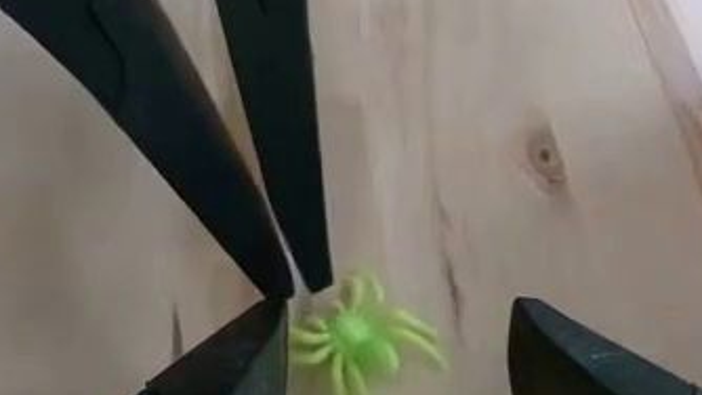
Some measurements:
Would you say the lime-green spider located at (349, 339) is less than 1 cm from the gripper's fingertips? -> No.
